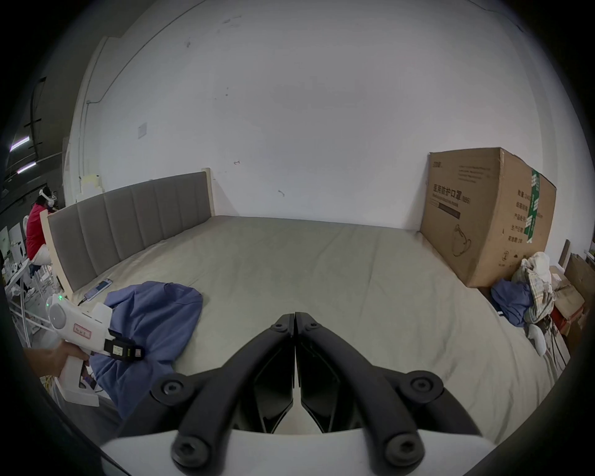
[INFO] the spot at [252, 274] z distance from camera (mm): 559
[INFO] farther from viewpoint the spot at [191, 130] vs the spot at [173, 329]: spot at [191, 130]
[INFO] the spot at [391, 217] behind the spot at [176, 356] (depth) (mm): 746
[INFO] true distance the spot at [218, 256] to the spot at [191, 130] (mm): 1197
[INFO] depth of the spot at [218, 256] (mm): 670
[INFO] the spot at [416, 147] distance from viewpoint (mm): 796
